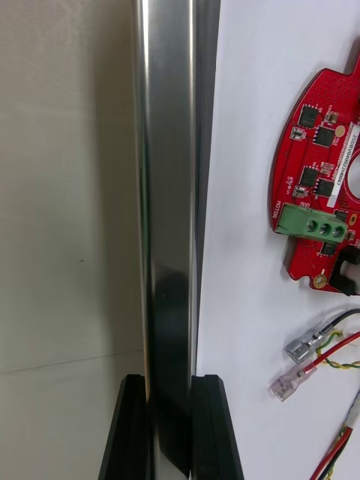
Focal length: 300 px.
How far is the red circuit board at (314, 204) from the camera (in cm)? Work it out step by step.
Physical size: about 9.5 cm
Opposite edges: (314, 76), (314, 289)
Size in the image = 289 - 76 = 213 px
Distance from the camera = focal length * physical size / size in the image = 300 * 9.5 / 213 = 13.4 cm
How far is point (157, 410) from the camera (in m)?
0.079
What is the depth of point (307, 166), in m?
0.123
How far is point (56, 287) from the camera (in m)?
0.111
